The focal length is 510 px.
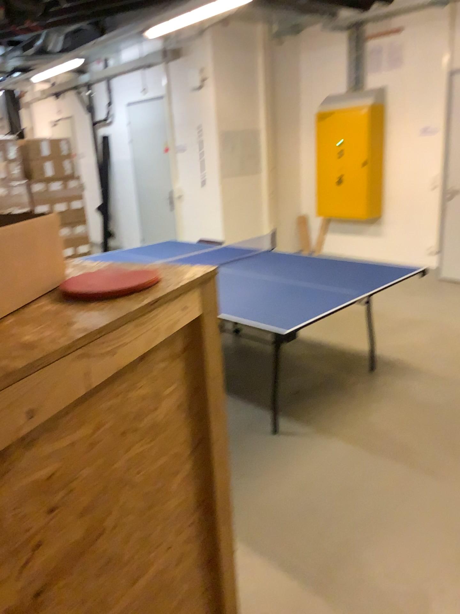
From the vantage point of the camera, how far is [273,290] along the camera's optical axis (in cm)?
305

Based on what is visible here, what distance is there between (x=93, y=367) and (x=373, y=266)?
311 cm

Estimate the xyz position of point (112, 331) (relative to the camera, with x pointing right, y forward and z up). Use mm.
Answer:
(-154, 675, -41)

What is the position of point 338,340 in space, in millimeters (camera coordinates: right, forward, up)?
(893, 4188, -331)

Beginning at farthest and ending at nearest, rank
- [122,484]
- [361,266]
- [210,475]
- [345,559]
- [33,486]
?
[361,266] > [345,559] > [210,475] > [122,484] > [33,486]

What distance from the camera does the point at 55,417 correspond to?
0.61 meters

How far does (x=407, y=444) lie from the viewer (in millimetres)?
2748

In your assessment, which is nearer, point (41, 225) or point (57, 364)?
point (57, 364)

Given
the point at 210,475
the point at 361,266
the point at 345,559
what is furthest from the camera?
the point at 361,266

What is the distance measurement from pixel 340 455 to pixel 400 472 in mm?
312

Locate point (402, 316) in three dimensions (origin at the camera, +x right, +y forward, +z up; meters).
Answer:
(1.55, 4.56, -0.15)

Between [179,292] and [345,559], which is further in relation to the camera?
[345,559]

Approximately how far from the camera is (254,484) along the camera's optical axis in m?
2.50

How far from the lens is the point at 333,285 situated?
3121 millimetres

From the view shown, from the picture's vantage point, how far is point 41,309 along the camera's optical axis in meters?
0.75

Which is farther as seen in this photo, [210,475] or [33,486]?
[210,475]

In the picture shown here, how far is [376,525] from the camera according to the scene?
2197 millimetres

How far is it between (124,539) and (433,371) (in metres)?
3.15

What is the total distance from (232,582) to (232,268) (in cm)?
250

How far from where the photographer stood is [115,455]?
2.37ft

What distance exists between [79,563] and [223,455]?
40 cm

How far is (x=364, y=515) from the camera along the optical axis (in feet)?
7.41

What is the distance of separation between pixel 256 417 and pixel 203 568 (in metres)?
2.12
